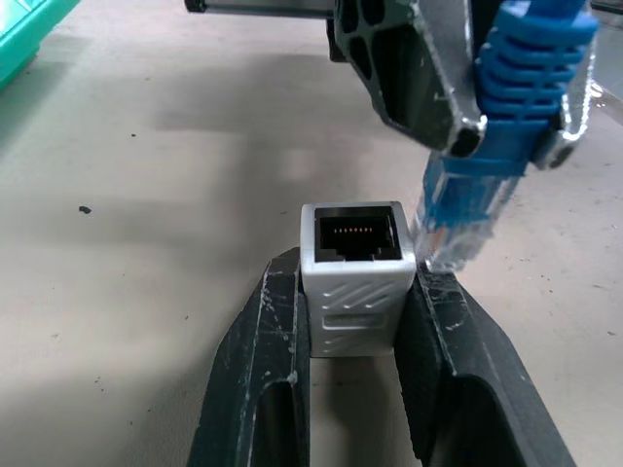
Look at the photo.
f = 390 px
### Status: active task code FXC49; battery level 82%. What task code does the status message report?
The task code is FXC49.

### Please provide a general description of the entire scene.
Two dark gripper fingers hold a light grey coupler with its open socket facing up, above a pale, marked surface. At the upper right, another gripper holds a blue cable with a clear-tipped plug beside the coupler. Part of a green object is visible in the upper left corner.

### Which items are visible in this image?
A cable plug, a coupler, gripper fingers, and part of a green object.

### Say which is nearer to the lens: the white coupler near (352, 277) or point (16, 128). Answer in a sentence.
Between the white coupler near (352, 277) and point (16, 128), the one that comes first in depth is the white coupler near (352, 277).

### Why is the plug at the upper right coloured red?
The plug is not red; it is blue and clear.

